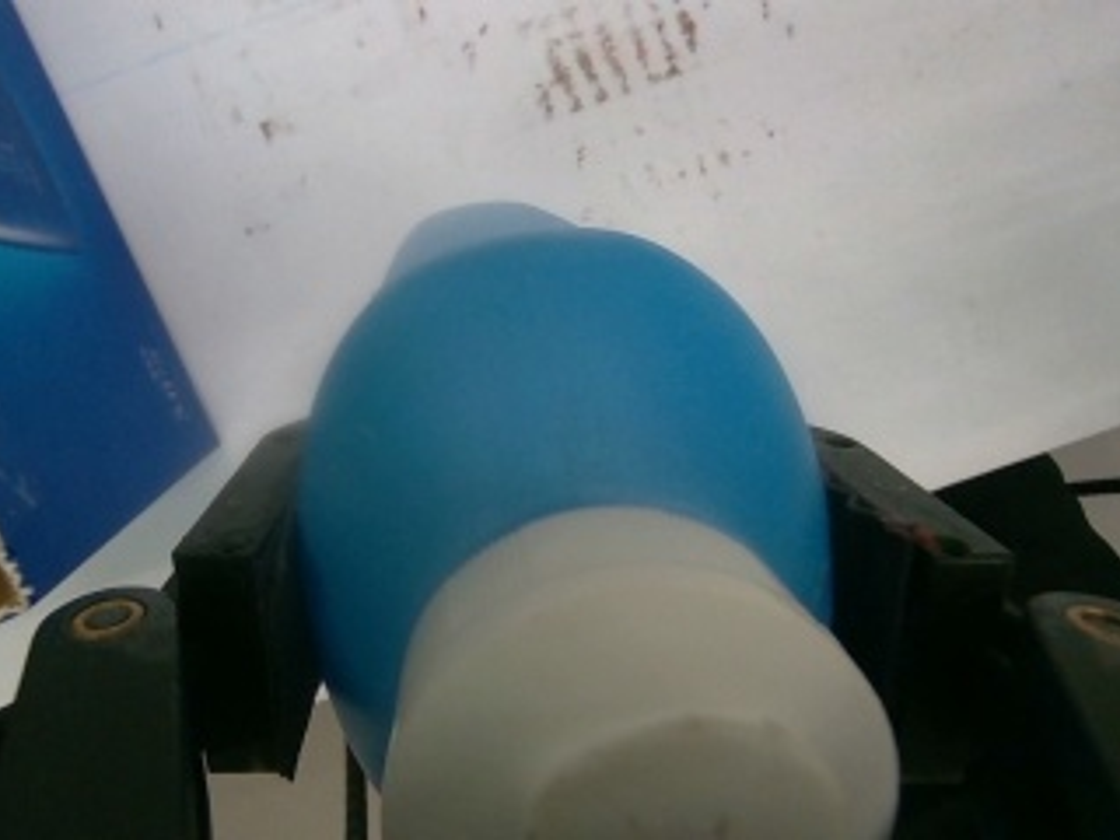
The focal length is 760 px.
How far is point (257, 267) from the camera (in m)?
0.332
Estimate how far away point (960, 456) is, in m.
0.380
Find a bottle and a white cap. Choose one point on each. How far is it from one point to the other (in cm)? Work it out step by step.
Bottle: at (596, 680), depth ≈ 5.1 cm
White cap: at (635, 705), depth ≈ 5.0 cm
Difference in the image plane ≈ 0.3 cm
Depth difference = 5.1 − 5.0 = 0.1 cm
Distance = √(difference in the image plane² + depth difference²) = √(0.3² + 0.1²) = 0.3 cm
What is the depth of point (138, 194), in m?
0.321
